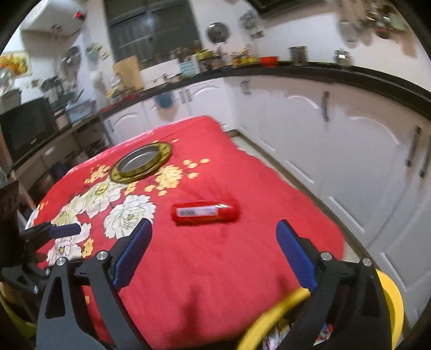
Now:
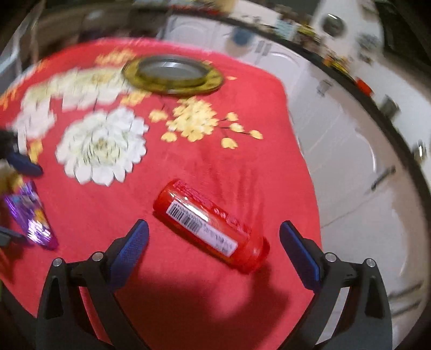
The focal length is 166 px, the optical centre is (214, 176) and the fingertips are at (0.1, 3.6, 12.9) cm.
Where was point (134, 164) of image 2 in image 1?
[153, 213]
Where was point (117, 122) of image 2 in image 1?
[131, 203]
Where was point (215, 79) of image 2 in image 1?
[166, 149]
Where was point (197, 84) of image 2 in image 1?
[158, 158]
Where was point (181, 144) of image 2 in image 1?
[170, 192]
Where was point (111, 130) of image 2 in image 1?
[130, 209]
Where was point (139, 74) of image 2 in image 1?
[122, 175]
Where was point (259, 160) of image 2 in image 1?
[212, 171]
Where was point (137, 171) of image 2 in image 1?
[157, 215]
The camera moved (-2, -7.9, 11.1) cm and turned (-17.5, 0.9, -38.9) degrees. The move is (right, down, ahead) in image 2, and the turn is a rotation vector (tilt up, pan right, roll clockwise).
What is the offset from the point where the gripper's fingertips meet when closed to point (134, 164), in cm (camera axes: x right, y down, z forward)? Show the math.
In image 1: (153, 213)
Lens distortion: small
Without the rotation = (153, 213) rotated by (17.5, -0.9, 38.9) degrees = (156, 117)
Disparity in y = 117 - 164 = -47 px
Pixels from centre = 117 - 176 = -59 px
Depth = (focal length * move down - pixels from centre * move ahead) / disparity = (166 * (-7.9) - (-59) * 11.1) / (-47) = (-1311.4 - (-654.9)) / (-47) = -656.5 / (-47) = 14.0 cm
Right of the camera ≈ -7.4 cm
Down from the camera ≈ -1.1 cm
Offset = (right, down, depth) - fingertips = (-7.4, -1.1, 14.0) - (0.1, 3.6, 12.9) = (-7.5, -4.7, 1.1) cm
Would closing now pinch that exact spot? no
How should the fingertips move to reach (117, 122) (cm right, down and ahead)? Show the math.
In image 1: (131, 203)
Lens distortion: too large to triangulate
Estimated depth ≈ 16.2 cm
Right of the camera ≈ -11.3 cm
Down from the camera ≈ -6.4 cm
Offset = (right, down, depth) - fingertips = (-11.3, -6.4, 16.2) - (0.1, 3.6, 12.9) = (-11.4, -10.0, 3.3) cm
Would closing now pinch that exact spot? no
